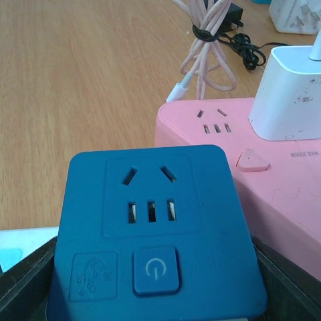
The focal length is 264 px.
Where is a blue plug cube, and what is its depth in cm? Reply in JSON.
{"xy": [155, 228], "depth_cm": 8.1}
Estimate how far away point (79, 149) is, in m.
0.215
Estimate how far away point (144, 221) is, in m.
0.082
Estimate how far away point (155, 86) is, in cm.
26.8
